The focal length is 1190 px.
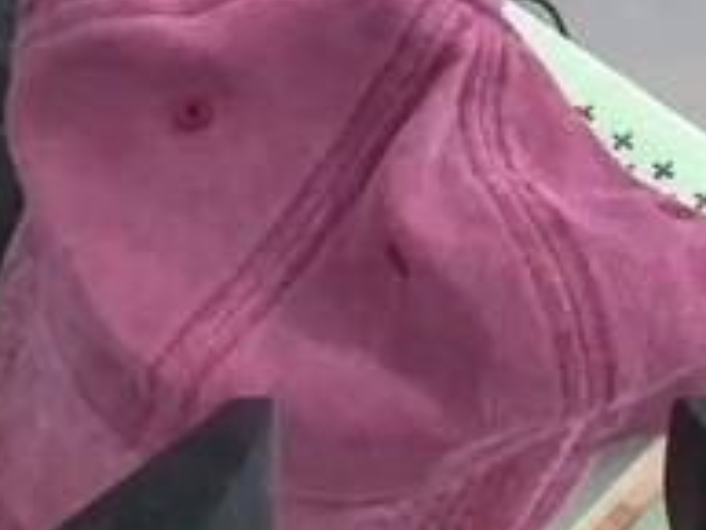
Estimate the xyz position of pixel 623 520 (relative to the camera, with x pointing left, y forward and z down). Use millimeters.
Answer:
(-106, 464, 100)

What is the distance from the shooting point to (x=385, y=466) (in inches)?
9.91

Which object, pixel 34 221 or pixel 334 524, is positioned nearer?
pixel 34 221

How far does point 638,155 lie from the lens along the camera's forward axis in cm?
36.3

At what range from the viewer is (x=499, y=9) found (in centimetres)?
26.0

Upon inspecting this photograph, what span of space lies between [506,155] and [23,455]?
0.433 ft

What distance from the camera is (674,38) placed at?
1558 millimetres

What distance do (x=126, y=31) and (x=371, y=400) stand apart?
0.09m

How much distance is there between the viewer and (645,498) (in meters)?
0.47

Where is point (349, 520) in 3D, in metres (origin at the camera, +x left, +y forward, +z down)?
(0.001, 0.287, 0.062)

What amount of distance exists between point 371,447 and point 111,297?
0.205ft

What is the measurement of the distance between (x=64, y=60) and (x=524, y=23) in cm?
19.4

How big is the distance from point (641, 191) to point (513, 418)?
0.258ft

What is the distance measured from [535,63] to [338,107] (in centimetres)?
4.8

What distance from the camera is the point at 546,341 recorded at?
247 millimetres

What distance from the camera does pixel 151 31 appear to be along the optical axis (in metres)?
0.24

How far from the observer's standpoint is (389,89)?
255mm

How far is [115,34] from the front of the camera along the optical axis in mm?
241

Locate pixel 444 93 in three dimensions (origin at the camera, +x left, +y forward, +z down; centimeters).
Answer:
(-2.0, 25.6, -3.7)
